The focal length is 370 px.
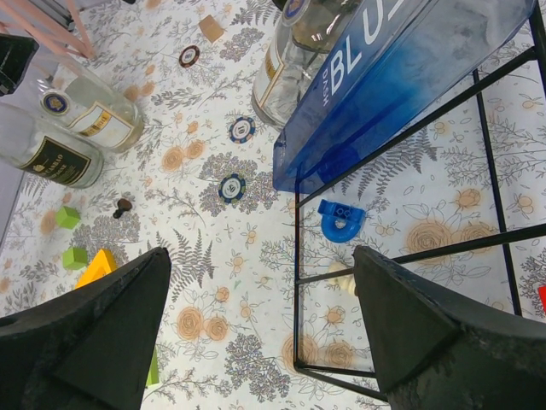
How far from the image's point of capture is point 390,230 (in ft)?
1.245

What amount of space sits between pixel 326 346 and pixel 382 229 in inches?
5.20

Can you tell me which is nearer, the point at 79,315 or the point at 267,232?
the point at 79,315

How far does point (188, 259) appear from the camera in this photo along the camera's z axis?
478 millimetres

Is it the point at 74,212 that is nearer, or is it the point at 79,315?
the point at 79,315

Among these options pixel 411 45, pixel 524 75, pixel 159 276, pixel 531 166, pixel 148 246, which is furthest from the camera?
pixel 148 246

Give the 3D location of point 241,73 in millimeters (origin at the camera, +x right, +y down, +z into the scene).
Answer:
(-46, -189, 533)

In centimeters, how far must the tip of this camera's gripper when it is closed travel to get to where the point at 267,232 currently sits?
29.1

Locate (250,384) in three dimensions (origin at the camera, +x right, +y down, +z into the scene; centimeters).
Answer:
(-2.5, 19.4, 39.4)

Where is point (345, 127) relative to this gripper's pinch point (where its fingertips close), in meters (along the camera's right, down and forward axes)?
(0.059, -0.078, 0.130)

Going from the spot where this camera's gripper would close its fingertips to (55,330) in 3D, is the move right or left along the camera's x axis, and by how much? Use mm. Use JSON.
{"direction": "left", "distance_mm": 37}

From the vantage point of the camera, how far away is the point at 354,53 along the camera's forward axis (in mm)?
237

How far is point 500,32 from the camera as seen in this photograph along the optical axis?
0.185 m

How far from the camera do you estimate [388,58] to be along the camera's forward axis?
208 mm

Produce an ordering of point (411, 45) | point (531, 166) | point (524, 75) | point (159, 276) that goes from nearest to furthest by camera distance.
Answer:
point (159, 276), point (411, 45), point (531, 166), point (524, 75)

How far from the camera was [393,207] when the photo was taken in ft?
1.261

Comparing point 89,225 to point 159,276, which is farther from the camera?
point 89,225

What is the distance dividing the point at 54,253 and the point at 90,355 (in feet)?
2.019

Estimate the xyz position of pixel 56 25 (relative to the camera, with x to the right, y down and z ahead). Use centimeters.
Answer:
(-38.0, -31.5, 63.4)

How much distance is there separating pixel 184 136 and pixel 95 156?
168 millimetres

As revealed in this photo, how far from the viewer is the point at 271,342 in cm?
39.8

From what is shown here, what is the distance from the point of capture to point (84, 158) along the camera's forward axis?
0.572 meters

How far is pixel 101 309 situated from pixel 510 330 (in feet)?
0.283

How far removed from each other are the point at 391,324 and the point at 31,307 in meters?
0.661

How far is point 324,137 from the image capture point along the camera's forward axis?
0.294 metres

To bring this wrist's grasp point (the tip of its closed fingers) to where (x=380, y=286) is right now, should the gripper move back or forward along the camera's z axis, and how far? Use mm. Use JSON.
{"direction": "back", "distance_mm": 33}

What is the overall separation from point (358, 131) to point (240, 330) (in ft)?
0.859
